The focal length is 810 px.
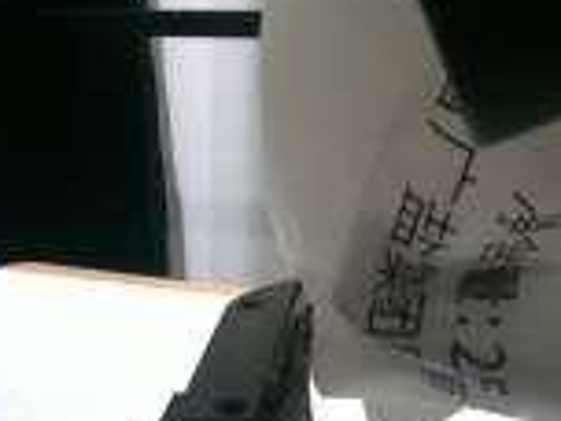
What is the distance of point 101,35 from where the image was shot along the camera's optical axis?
1.538m

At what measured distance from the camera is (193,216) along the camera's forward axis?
1.905 meters

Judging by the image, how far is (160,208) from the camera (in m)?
1.738

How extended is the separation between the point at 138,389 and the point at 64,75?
1.184m

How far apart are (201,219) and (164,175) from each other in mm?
165

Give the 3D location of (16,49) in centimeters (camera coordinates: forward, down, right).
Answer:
(143.9, -26.3, -43.4)

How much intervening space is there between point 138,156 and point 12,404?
127.0 centimetres

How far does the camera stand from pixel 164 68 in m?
1.785

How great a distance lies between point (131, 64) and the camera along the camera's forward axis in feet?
5.240

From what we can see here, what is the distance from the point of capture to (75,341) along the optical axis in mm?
471

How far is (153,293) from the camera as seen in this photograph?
0.542m

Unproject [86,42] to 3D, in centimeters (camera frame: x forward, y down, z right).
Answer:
(152.3, -29.5, -33.8)

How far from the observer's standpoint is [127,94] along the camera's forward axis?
1.606 m

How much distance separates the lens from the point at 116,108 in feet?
5.232

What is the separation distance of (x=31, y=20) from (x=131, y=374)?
1.140 m

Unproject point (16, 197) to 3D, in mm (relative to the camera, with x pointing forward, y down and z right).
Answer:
(1478, -18, -455)
